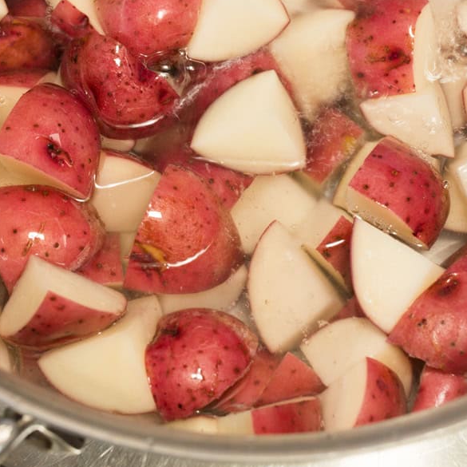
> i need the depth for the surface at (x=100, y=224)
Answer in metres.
0.529 m
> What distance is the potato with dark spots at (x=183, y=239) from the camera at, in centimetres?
51.2 cm
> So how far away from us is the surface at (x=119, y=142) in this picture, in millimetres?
549 mm
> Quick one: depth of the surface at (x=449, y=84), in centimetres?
55.4 cm
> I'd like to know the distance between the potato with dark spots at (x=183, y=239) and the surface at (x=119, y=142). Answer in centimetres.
5.3 cm
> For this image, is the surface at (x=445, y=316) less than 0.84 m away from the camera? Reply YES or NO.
YES
